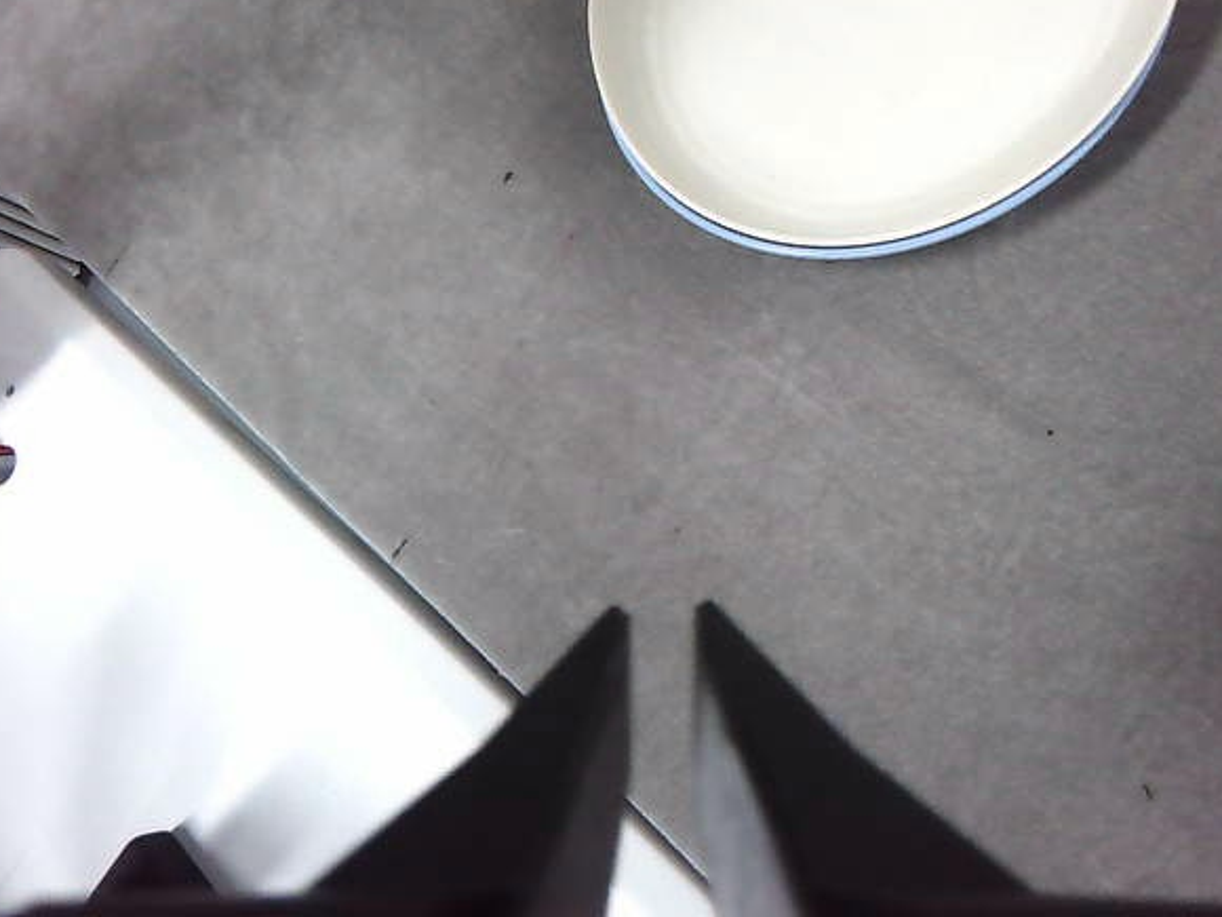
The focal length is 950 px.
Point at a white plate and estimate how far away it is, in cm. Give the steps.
Pixel: (894, 51)
Edges: (597, 82), (1142, 82)
Size in the image = 1142 - 597 = 545 px
Actual size ≈ 18.5 cm
Depth = focal length × actual size / size in the image = 950 × 18.5 / 545 = 32.2 cm
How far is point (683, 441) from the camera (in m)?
0.343
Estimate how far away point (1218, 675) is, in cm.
27.2
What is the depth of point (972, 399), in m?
0.312
